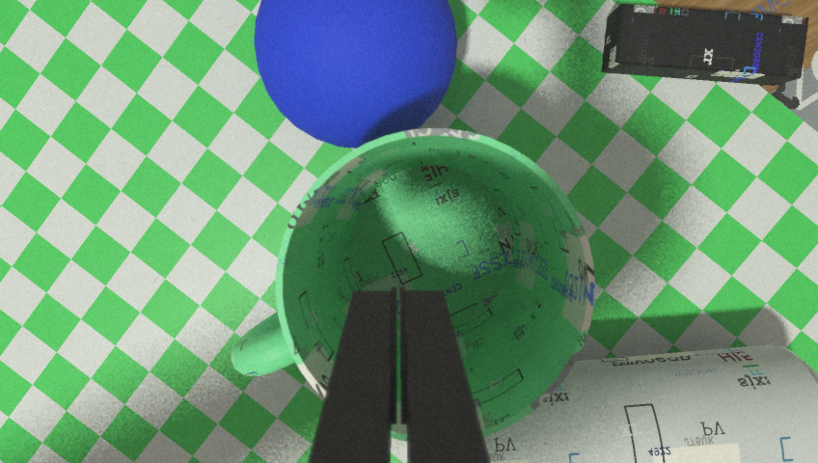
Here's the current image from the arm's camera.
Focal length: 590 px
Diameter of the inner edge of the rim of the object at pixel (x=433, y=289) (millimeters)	70
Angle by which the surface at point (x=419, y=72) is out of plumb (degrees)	40
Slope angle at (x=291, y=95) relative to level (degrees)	50
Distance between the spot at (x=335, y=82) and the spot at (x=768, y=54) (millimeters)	150
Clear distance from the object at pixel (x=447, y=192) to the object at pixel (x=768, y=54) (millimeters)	57
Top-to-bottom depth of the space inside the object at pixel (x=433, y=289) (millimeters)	91
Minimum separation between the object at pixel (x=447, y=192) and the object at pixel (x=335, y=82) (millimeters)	5
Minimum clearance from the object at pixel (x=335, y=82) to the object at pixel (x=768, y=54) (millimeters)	57
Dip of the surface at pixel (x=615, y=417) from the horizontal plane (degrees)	36
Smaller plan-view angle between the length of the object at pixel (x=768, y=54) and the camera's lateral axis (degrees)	5
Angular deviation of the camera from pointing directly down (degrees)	5
